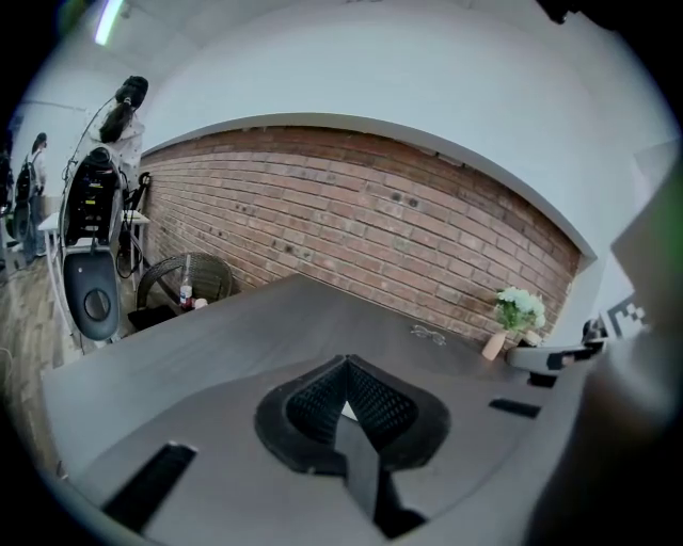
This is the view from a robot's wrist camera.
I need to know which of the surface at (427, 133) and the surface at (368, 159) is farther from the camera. the surface at (368, 159)
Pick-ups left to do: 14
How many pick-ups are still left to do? 14 pick-ups
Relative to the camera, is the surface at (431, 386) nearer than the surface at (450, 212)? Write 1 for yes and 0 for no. 1
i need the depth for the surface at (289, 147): around 649 mm
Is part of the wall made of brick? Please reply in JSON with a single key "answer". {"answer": "yes"}
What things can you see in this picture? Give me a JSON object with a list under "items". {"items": ["gripper", "table", "brick wall", "vase", "white flowers", "glasses", "woven chair", "people", "ceiling light", "wooden floor"]}
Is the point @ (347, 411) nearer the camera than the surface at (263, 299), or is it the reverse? the point @ (347, 411)
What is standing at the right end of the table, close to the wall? It's a pinkish vase holding white flowers with green leaves.
